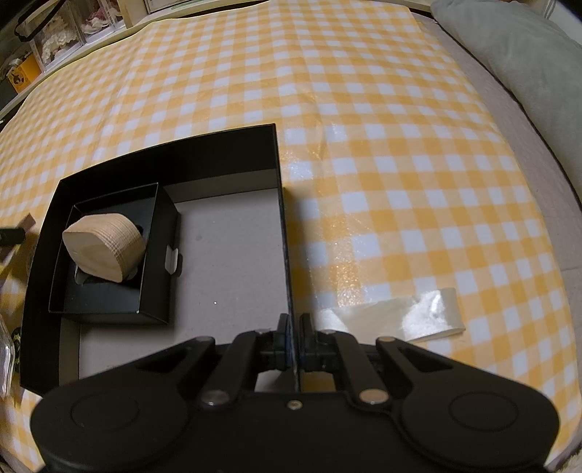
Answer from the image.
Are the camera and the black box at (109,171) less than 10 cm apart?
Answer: No.
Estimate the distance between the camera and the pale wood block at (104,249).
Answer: 13.1 cm, roughly.
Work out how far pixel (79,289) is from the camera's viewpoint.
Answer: It's about 16.3 cm away.
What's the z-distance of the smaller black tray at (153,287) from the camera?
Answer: I'd say 15.9 cm.
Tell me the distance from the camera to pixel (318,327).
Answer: Somewhere near 17.4 cm.
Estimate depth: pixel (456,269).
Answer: 18.8 cm or so.
